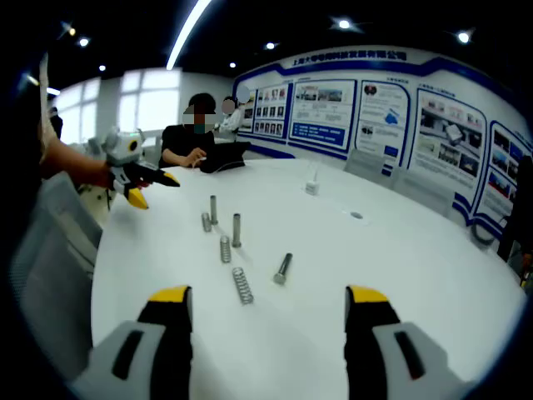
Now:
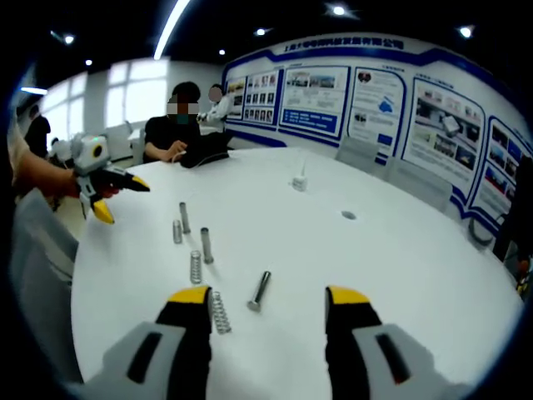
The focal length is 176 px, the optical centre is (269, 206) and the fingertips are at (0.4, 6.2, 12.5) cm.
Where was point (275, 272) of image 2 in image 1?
[295, 255]
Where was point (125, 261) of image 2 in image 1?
[154, 245]
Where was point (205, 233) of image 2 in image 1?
[237, 219]
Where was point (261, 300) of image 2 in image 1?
[286, 274]
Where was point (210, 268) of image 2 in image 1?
[238, 251]
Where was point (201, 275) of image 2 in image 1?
[230, 256]
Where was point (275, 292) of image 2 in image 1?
[296, 270]
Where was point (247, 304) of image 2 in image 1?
[273, 277]
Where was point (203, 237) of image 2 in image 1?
[235, 222]
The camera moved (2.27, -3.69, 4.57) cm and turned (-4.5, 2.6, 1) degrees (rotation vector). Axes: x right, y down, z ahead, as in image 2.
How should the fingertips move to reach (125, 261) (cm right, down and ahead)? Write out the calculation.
Same point in image 1: (154, 245)
Lens distortion: too large to triangulate
Depth ≈ 19.8 cm
Right of the camera ≈ -22.8 cm
Down from the camera ≈ 8.6 cm
From the fingertips = (right, down, depth) − fingertips = (-22.8, 8.6, 19.8) − (0.4, 6.2, 12.5) = (-23.2, 2.4, 7.3) cm
Would the fingertips close on that exact spot? no
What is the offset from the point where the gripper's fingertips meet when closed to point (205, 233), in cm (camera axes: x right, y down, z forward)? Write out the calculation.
Same point in image 1: (237, 219)
Lens distortion: too large to triangulate
Depth ≈ 21.2 cm
Right of the camera ≈ -8.2 cm
Down from the camera ≈ 3.5 cm
From the fingertips = (right, down, depth) − fingertips = (-8.2, 3.5, 21.2) − (0.4, 6.2, 12.5) = (-8.6, -2.7, 8.7) cm
Would the fingertips close on that exact spot? no
